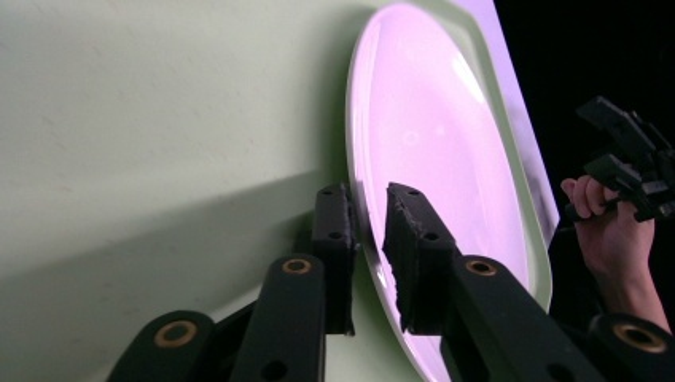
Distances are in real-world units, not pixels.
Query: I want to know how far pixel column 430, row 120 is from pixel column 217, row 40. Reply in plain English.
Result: The vector from pixel column 430, row 120 to pixel column 217, row 40 has a length of 5 in.
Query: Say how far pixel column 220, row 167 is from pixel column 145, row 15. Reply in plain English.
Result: The distance separating pixel column 220, row 167 and pixel column 145, row 15 is roughly 2 in.
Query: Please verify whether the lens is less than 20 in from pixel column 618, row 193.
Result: yes
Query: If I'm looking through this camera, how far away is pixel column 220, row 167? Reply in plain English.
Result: Seen from the camera, pixel column 220, row 167 lies at a depth of 4 in.
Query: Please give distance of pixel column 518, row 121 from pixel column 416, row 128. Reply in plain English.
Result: The Euclidean distance from pixel column 518, row 121 to pixel column 416, row 128 measures 13 in.
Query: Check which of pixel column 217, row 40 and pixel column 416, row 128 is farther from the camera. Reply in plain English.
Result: Comparing how far pixel column 217, row 40 and pixel column 416, row 128 are from the camera, the farther is pixel column 416, row 128.
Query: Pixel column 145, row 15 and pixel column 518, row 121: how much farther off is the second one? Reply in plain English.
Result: Along the viewing axis, pixel column 518, row 121 lies beyond pixel column 145, row 15 by 14 in.
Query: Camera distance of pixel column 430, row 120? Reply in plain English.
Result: Along the camera's viewing axis, pixel column 430, row 120 is 8 in out.
